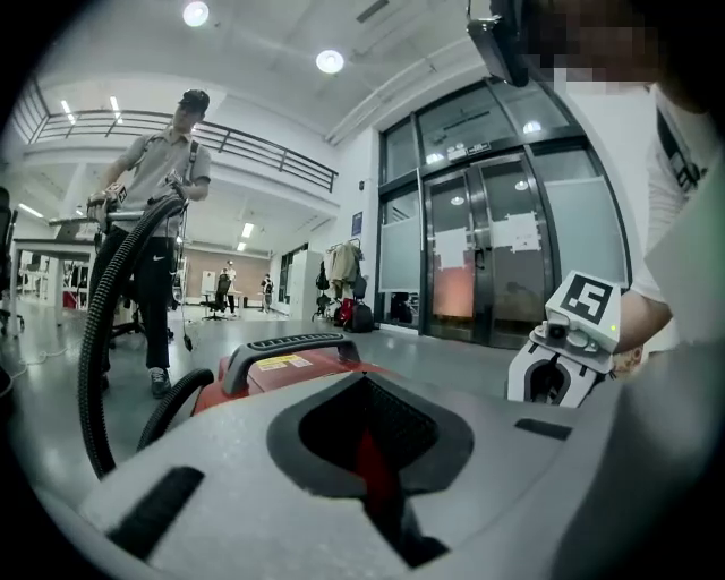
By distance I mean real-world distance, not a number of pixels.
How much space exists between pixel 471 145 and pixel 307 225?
4.488 metres

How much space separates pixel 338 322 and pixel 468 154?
348.5cm

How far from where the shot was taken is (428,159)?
2648 mm

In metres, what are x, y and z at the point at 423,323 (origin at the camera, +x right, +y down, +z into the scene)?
(0.912, 0.537, 2.486)

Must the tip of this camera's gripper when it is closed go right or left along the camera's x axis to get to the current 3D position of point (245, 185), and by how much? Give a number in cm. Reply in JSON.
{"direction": "left", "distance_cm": 216.1}

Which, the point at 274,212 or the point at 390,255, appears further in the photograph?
the point at 274,212

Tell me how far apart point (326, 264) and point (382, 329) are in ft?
5.430

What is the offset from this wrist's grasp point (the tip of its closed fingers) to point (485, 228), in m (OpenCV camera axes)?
(1.602, -0.845, 1.789)

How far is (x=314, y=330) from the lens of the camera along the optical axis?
2579 millimetres

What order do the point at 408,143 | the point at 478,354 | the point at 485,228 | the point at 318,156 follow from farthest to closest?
the point at 318,156, the point at 408,143, the point at 485,228, the point at 478,354

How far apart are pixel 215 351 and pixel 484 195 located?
351.4 centimetres

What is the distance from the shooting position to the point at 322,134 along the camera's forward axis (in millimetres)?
3787

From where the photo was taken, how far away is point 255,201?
3.306m

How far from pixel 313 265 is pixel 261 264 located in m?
4.537

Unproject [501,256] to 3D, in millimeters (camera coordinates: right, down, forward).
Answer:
(1717, -394, 1765)

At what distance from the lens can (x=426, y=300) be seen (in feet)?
8.257

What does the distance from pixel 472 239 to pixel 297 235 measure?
17.117ft

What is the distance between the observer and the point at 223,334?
1.685 metres

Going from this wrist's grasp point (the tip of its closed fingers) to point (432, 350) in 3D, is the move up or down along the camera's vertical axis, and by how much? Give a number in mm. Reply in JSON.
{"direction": "down", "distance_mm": 643}

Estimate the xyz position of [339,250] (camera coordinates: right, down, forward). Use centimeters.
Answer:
(-41.7, -65.4, 292.4)

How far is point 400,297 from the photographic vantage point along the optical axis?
296.4 cm

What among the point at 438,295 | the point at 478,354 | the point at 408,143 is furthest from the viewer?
the point at 408,143

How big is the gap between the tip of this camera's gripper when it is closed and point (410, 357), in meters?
1.612

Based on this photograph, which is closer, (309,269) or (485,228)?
(485,228)

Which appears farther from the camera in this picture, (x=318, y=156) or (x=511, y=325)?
(x=318, y=156)

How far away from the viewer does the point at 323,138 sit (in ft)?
12.675

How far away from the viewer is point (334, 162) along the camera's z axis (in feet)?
13.388
